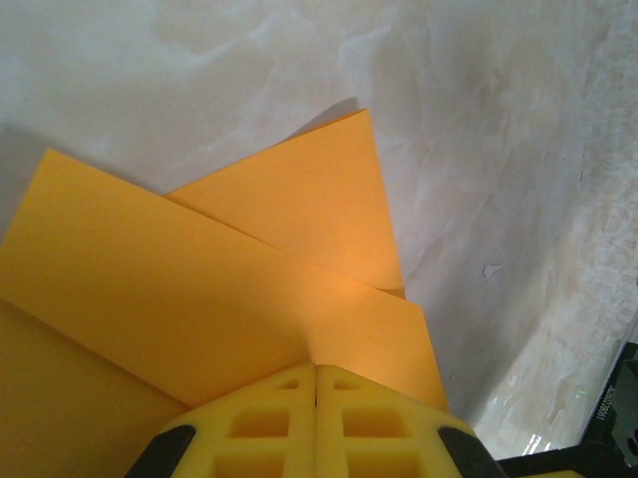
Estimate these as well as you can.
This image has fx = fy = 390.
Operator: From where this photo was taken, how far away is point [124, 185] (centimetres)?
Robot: 6.1cm
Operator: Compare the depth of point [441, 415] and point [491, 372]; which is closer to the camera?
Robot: point [441, 415]
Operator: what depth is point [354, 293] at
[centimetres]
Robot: 10.0cm
